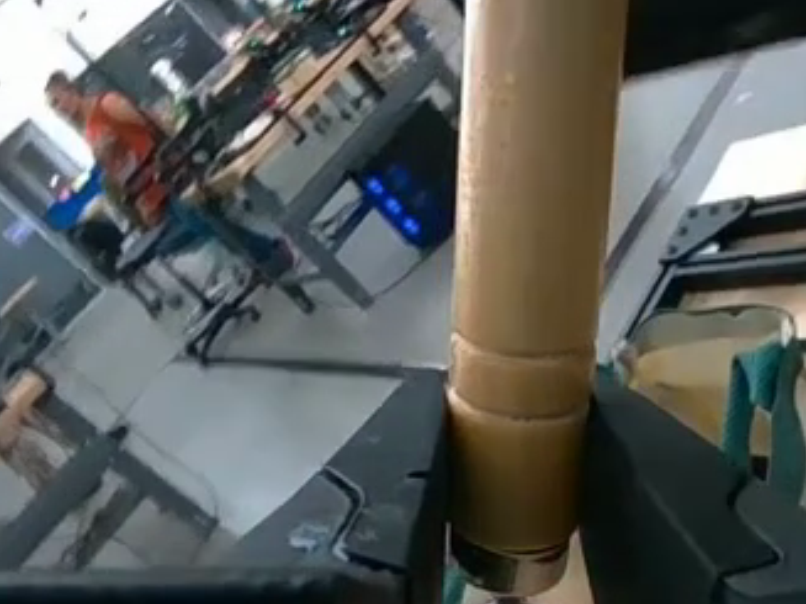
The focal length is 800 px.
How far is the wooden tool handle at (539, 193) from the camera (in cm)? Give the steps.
Actual size ≈ 1.5 cm
Endpoints: (459, 188), (607, 198)
Size in pixels = sqrt((607 - 459)^2 + (198 - 188)^2) = 148 px
Distance = focal length * actual size / size in pixels = 800 * 1.5 / 148 = 8.1 cm
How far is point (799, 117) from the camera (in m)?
2.280
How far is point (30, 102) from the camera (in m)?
4.008
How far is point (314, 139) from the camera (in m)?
3.581
